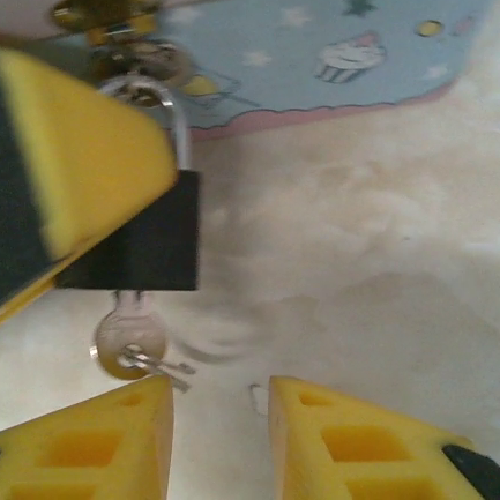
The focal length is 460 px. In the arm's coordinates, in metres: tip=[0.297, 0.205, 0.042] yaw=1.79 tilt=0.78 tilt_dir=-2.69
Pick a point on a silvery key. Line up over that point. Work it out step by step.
Silvery key: at (124, 333)
Going straight down, the gripper lands at: (246, 391)
Offset right in the picture ≈ -0.023 m
Offset up in the picture ≈ 0.013 m
Picture right, in the arm's axes = (cos(yaw), sin(yaw)) = (cos(1.79), sin(1.79)) = (-0.217, 0.976)
Picture up, in the arm's axes = (-sin(yaw), cos(yaw)) = (-0.976, -0.217)
Move = offset right × picture right + offset up × picture up = -0.023 × (-0.217, 0.976) + 0.013 × (-0.976, -0.217) = (-0.008, -0.025) m
New position = tip + move = (0.297, 0.205) + (-0.008, -0.025) = (0.289, 0.180) m
Distance to move = √((-0.008)² + (-0.025)²) = 0.026 m
Already lined up (within 0.02 m)? 0.026 ≥ 0.02, so no
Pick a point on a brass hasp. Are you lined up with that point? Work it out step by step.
Brass hasp: at (109, 9)
Going straight down, the gripper lands at: (246, 391)
Offset right in the picture ≈ -0.015 m
Offset up in the picture ≈ 0.072 m
Picture right, in the arm's axes = (cos(yaw), sin(yaw)) = (cos(1.79), sin(1.79)) = (-0.217, 0.976)
Picture up, in the arm's axes = (-sin(yaw), cos(yaw)) = (-0.976, -0.217)
Move = offset right × picture right + offset up × picture up = -0.015 × (-0.217, 0.976) + 0.072 × (-0.976, -0.217) = (-0.067, -0.030) m
New position = tip + move = (0.297, 0.205) + (-0.067, -0.030) = (0.230, 0.175) m
Distance to move = √((-0.067)² + (-0.030)²) = 0.073 m
Lined up (within 0.02 m)? 0.073 ≥ 0.02, so no
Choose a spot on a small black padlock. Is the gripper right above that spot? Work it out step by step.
Small black padlock: at (155, 240)
Going straight down, the gripper lands at: (246, 391)
Offset right in the picture ≈ -0.014 m
Offset up in the picture ≈ 0.034 m
Picture right, in the arm's axes = (cos(yaw), sin(yaw)) = (cos(1.79), sin(1.79)) = (-0.217, 0.976)
Picture up, in the arm's axes = (-sin(yaw), cos(yaw)) = (-0.976, -0.217)
Move = offset right × picture right + offset up × picture up = -0.014 × (-0.217, 0.976) + 0.034 × (-0.976, -0.217) = (-0.030, -0.021) m
New position = tip + move = (0.297, 0.205) + (-0.030, -0.021) = (0.267, 0.184) m
Distance to move = √((-0.030)² + (-0.021)²) = 0.037 m
Lined up (within 0.02 m)? 0.037 ≥ 0.02, so no
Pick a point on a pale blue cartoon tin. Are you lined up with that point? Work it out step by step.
Pale blue cartoon tin: at (345, 27)
Going straight down, the gripper lands at: (246, 391)
Offset right in the picture ≈ 0.031 m
Offset up in the picture ≈ 0.078 m
Picture right, in the arm's axes = (cos(yaw), sin(yaw)) = (cos(1.79), sin(1.79)) = (-0.217, 0.976)
Picture up, in the arm's axes = (-sin(yaw), cos(yaw)) = (-0.976, -0.217)
Move = offset right × picture right + offset up × picture up = 0.031 × (-0.217, 0.976) + 0.078 × (-0.976, -0.217) = (-0.083, 0.013) m
New position = tip + move = (0.297, 0.205) + (-0.083, 0.013) = (0.214, 0.218) m
Distance to move = √((-0.083)² + 0.013²) = 0.084 m
Lined up (within 0.02 m)? 0.084 ≥ 0.02, so no
